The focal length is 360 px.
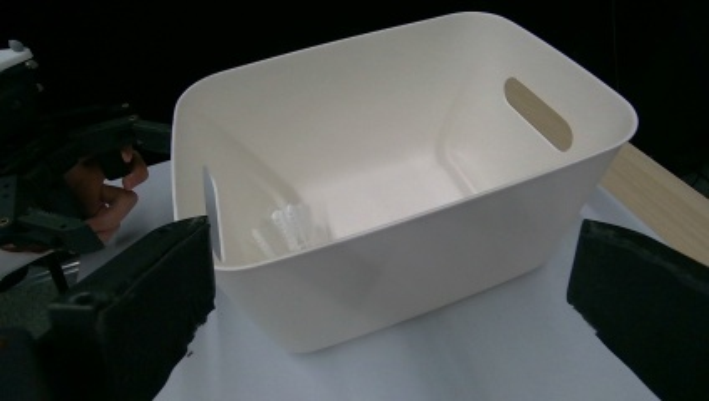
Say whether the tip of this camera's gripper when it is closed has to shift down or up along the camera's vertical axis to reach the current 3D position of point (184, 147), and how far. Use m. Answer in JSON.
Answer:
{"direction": "up", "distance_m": 0.043}

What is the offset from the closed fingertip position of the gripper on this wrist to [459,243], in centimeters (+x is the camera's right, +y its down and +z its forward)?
(5.1, 1.5, 9.4)

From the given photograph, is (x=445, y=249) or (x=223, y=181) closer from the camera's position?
(x=445, y=249)

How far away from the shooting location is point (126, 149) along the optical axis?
29.6 cm

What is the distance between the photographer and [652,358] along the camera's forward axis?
0.067m

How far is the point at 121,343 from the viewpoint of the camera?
0.058 m

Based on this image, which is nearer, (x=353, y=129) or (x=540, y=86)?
(x=540, y=86)

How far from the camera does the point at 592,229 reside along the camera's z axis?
7.7cm

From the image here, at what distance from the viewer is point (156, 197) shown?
39.7 centimetres

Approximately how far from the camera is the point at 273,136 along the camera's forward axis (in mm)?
321

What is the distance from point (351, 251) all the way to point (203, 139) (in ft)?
0.530

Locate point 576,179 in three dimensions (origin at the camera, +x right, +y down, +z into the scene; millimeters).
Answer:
(123, -12, 199)

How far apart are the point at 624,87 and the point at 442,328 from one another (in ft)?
3.755

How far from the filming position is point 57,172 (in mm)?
263

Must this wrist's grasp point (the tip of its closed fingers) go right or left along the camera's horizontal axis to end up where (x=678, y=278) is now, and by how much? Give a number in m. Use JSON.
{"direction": "right", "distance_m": 0.046}

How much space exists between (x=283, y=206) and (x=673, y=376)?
0.330 metres

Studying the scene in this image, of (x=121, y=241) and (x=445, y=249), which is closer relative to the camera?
(x=445, y=249)

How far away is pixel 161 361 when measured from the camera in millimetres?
69

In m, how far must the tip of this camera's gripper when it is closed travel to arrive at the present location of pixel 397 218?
0.240

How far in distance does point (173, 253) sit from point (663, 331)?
9.2 centimetres

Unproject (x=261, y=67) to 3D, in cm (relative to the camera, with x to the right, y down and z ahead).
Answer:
(-6.9, -10.1, 27.3)

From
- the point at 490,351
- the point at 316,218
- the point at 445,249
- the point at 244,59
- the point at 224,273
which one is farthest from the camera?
the point at 244,59

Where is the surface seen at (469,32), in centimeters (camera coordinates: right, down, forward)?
(9.9, -14.4, 30.7)

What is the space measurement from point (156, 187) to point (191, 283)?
0.379 m

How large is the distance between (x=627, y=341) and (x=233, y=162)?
29.0 cm

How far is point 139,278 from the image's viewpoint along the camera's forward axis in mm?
62

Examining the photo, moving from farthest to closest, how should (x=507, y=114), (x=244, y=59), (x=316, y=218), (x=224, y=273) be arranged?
(x=244, y=59) > (x=316, y=218) > (x=507, y=114) > (x=224, y=273)
